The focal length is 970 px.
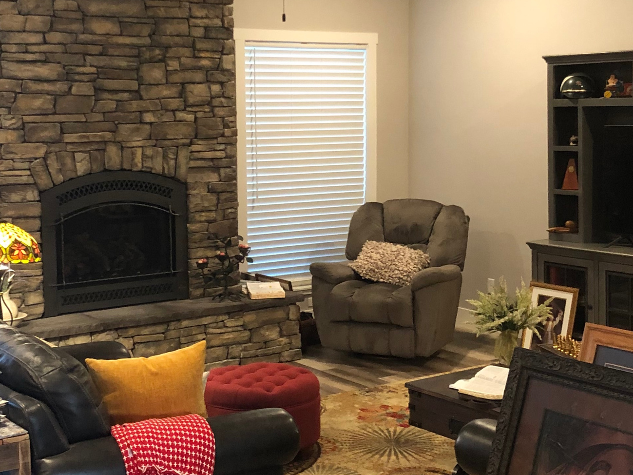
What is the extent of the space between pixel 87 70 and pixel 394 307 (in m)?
2.59

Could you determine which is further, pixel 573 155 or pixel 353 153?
pixel 353 153

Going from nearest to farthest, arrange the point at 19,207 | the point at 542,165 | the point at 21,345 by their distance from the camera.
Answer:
the point at 21,345, the point at 19,207, the point at 542,165

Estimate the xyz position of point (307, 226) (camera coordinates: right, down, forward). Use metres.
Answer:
(-0.07, -0.09, 8.04)

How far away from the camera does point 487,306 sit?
15.2 feet

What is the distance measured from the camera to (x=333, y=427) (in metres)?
5.44

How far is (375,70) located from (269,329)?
262 centimetres

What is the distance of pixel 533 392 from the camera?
292 centimetres

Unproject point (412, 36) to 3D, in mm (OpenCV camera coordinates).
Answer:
(825, -1720, 8371)

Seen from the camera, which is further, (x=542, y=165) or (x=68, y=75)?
(x=542, y=165)

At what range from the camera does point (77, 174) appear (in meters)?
6.28

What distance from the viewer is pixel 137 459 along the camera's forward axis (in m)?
3.21

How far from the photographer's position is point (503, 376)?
15.1 feet

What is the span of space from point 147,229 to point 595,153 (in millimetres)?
3162

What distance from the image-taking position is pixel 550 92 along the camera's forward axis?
6826 millimetres

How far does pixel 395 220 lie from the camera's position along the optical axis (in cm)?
756

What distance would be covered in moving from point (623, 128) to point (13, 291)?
165 inches

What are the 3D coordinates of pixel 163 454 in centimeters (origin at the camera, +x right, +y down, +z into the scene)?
(-52, 73, 326)

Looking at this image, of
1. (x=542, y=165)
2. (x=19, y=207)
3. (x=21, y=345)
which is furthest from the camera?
(x=542, y=165)

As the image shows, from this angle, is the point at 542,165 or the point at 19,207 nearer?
the point at 19,207

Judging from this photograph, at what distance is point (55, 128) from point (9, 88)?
0.38 m

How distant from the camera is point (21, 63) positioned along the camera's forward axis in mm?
6016

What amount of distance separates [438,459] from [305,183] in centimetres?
349
